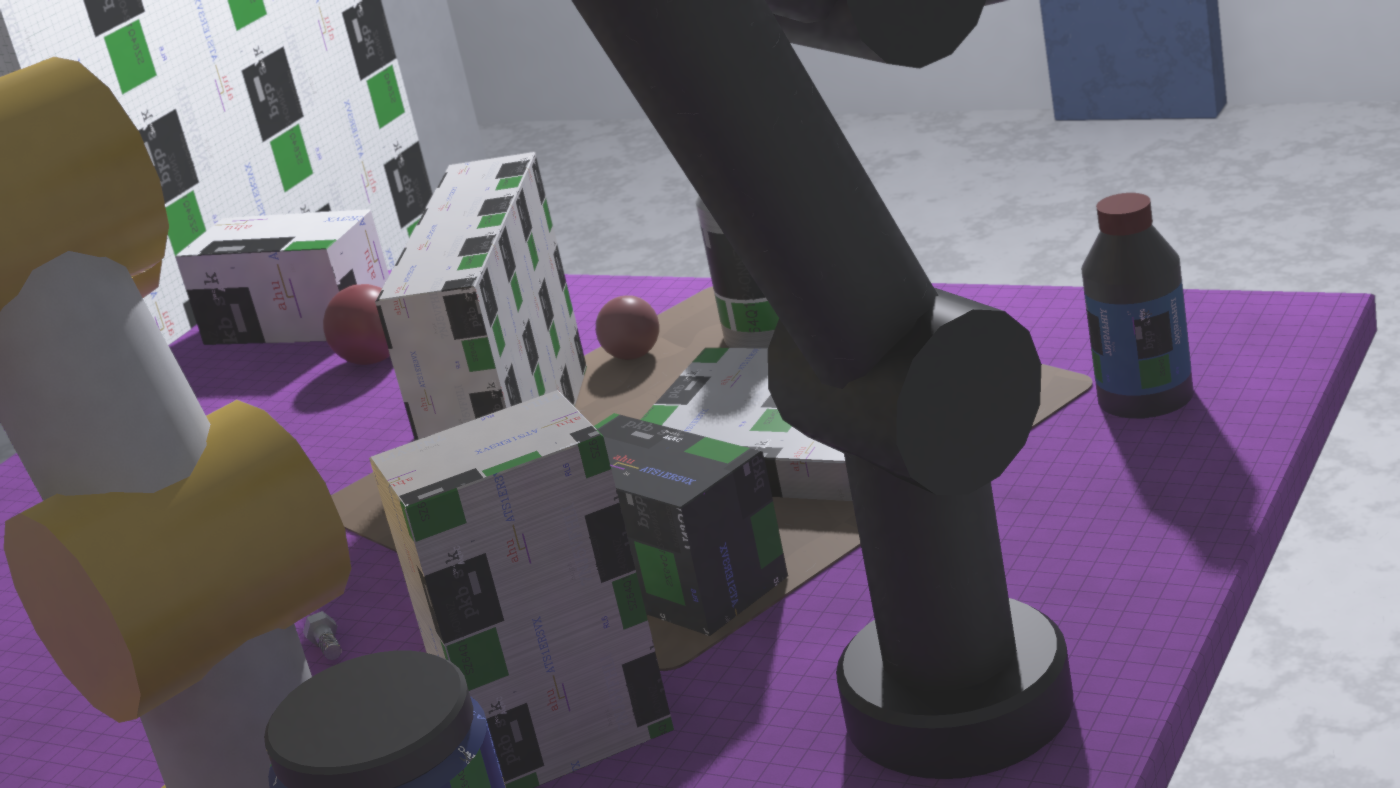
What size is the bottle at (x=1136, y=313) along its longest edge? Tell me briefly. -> Approximately 13.0cm.
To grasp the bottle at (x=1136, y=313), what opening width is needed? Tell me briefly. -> Probably around 5.4cm.
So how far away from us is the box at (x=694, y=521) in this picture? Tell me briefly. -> Close to 107.5cm.
